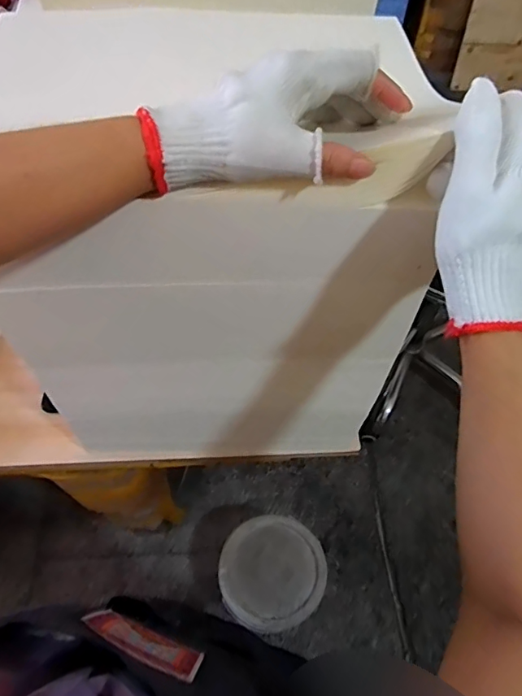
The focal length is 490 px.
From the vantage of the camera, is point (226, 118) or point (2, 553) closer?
point (226, 118)

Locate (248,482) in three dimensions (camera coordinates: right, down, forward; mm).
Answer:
(-42, 453, 1653)

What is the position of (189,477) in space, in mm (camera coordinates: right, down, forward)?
(-234, 427, 1616)

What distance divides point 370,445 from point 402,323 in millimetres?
1387

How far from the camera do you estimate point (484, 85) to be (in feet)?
0.939

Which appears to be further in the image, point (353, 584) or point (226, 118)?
point (353, 584)

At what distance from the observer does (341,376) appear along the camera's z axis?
1.798 feet

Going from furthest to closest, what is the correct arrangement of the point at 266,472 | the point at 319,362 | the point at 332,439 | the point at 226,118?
the point at 266,472 → the point at 332,439 → the point at 319,362 → the point at 226,118

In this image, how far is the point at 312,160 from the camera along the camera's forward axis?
29.3cm

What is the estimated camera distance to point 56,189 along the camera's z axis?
28.3 centimetres

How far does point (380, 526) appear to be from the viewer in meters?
1.644

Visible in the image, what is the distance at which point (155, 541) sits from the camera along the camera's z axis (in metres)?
1.551

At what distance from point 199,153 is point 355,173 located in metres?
0.098

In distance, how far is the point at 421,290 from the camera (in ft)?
1.371

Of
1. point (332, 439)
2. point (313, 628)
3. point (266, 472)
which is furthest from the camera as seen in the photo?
point (266, 472)

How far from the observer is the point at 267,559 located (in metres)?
1.290

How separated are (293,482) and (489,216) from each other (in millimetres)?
1488

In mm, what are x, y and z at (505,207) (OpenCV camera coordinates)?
(140, -81, 282)

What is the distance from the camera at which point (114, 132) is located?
287 millimetres

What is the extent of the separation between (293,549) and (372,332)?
3.234 ft

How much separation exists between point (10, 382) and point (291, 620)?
905mm

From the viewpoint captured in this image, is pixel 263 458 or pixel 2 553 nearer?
pixel 263 458

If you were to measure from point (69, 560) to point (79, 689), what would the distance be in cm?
145.0
